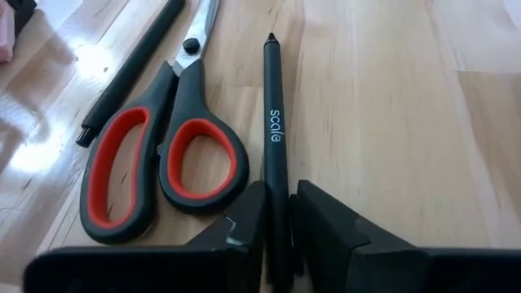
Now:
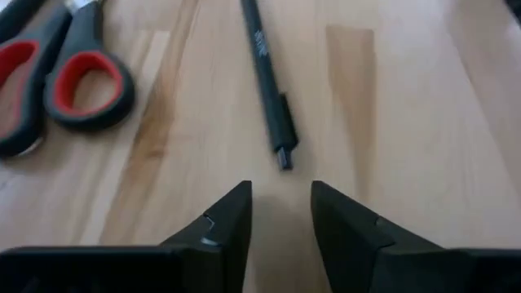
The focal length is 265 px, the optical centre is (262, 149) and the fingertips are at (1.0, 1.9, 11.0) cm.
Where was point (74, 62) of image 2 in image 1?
[183, 131]
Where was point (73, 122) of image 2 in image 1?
[188, 205]
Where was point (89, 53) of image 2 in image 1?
[198, 121]
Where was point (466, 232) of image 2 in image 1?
out of view
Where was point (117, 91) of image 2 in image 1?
[232, 168]
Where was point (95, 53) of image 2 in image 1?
[204, 121]
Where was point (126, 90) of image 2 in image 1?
[242, 168]
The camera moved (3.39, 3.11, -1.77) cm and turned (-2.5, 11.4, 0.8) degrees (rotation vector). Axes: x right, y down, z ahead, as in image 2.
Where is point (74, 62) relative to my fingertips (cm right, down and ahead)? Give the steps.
Same point in image 1: (183, 131)
Lens distortion: small
With the camera's turn undone = (183, 131) rotated by (2.5, -11.4, -0.8) degrees = (120, 119)
Disparity in y = 119 − 62 = 57 px
Pixels from centre = 119 − 149 = -30 px
Depth = (focal length × move down − pixels from centre × move ahead) / disparity = (265 × 3.11 − (-30) × (-1.77)) / 57 = (824.15 − 53.1) / 57 = 771.05 / 57 = 13.5 cm
Right of the camera = (x − centre x) × depth / focal length = (74 − 262) × 13.5 / 265 = -9.6 cm
Down from the camera = (y − centre y) × depth / focal length = (62 − 149) × 13.5 / 265 = -4.4 cm
From the fingertips = (right, down, depth) − fingertips = (-9.6, -4.4, 13.5) − (1.0, 1.9, 11.0) = (-10.6, -6.3, 2.5) cm
If I closed now, would that point be between the fingertips? no
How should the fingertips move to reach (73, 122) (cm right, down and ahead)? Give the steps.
Same point in image 1: (188, 205)
Lens distortion: small
With the camera's turn undone = (188, 205) rotated by (2.5, -11.4, -0.8) degrees = (129, 198)
Disparity in y = 198 − 122 = 76 px
Pixels from centre = 198 − 149 = 49 px
Depth = (focal length × move down − pixels from centre × move ahead) / disparity = (265 × 3.11 − 49 × (-1.77)) / 76 = (824.15 − (-86.73)) / 76 = 910.88 / 76 = 12.0 cm
Right of the camera ≈ -8.7 cm
Down from the camera ≈ -1.3 cm
From the fingertips = (right, down, depth) − fingertips = (-8.7, -1.3, 12.0) − (1.0, 1.9, 11.0) = (-9.7, -3.2, 1.0) cm
If I closed now, would that point be between the fingertips? no
